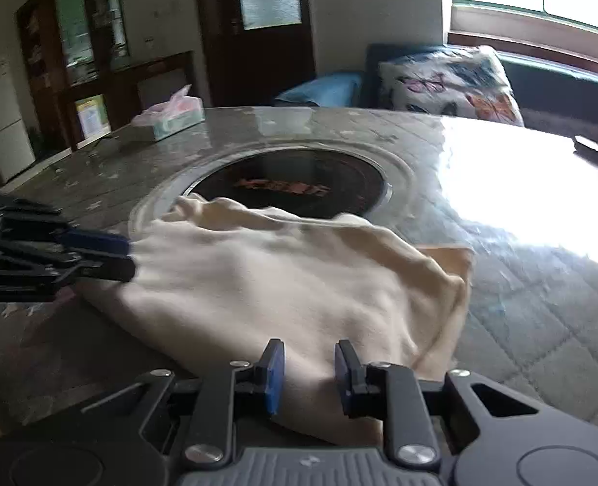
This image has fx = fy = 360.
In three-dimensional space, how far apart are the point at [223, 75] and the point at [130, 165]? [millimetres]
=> ~2332 millimetres.
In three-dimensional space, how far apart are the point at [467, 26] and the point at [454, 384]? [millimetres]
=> ~2660 millimetres.
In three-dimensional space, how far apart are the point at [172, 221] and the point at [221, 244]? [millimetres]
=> ~80 millimetres.
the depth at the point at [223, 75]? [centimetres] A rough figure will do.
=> ~253 centimetres.
